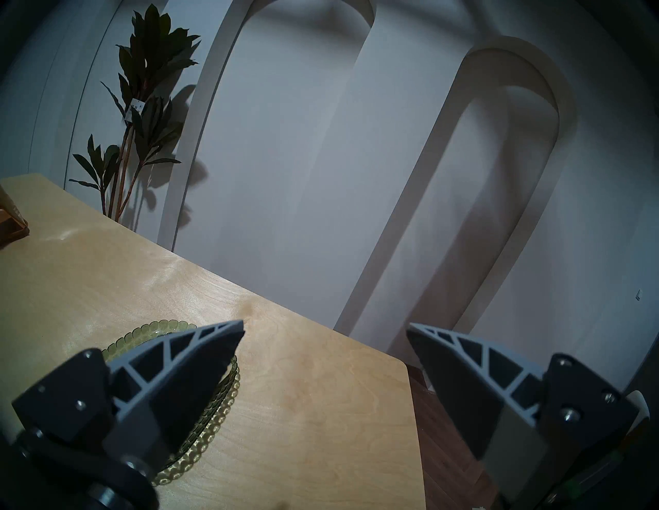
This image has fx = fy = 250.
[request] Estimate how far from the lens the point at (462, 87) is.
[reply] 53.3 in
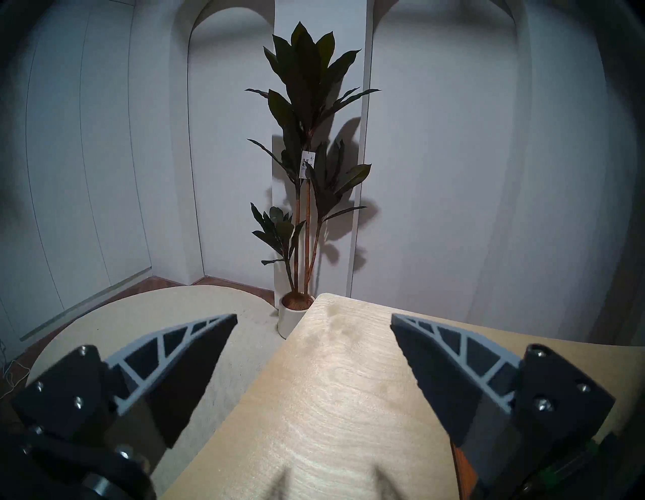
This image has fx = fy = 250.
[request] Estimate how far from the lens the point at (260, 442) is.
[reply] 9.2 in
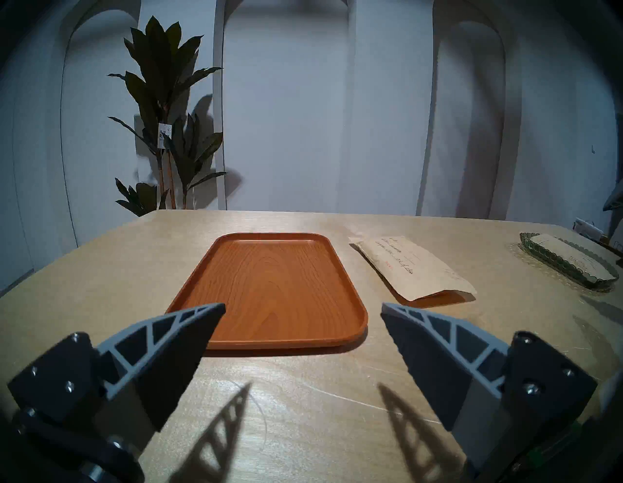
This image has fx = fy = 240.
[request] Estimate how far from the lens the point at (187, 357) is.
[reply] 3.2 in
